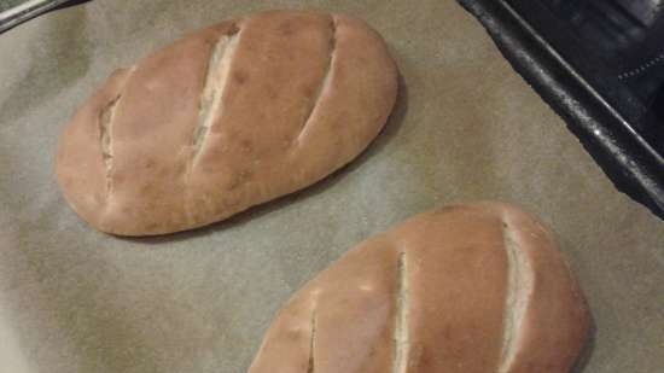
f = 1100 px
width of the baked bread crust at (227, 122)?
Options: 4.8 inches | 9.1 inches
4.8 inches
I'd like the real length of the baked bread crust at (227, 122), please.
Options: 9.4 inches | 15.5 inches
9.4 inches
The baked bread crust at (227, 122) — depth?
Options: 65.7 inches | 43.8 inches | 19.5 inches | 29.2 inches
29.2 inches
